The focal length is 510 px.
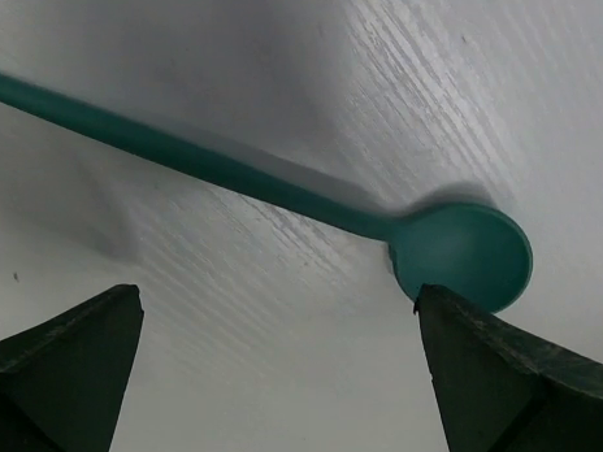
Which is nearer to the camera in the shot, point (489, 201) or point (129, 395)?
point (129, 395)

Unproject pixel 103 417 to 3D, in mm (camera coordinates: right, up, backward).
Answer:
(-37, -36, -93)

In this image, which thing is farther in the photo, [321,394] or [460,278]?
[321,394]

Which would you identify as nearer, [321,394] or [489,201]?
[489,201]

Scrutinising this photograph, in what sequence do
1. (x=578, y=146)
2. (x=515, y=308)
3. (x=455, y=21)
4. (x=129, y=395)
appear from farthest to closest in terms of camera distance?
(x=515, y=308) → (x=578, y=146) → (x=455, y=21) → (x=129, y=395)

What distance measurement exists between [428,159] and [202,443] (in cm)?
15.4

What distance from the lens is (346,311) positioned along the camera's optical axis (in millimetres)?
184

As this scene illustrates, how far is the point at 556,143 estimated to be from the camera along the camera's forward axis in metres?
0.156

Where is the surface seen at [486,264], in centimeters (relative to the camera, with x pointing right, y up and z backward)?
(6.2, -1.3, -17.0)

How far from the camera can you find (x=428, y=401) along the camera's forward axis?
0.326 feet

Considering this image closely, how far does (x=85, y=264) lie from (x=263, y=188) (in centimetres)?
6.0

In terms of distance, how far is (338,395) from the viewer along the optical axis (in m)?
0.212

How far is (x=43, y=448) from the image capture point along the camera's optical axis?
7.1cm

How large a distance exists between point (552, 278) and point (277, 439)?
5.27 inches

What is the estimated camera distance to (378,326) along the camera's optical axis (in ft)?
0.627

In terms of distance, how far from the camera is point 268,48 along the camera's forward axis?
0.126 meters

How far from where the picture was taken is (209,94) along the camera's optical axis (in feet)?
0.428

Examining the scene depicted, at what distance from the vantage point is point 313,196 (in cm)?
15.2

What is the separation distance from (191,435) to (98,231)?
0.109 meters

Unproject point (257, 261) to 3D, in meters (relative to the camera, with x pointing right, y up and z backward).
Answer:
(-0.014, -0.012, -0.164)

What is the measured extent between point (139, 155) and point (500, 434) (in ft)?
0.360

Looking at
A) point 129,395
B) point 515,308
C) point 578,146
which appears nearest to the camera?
point 129,395

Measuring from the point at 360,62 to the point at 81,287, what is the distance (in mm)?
108
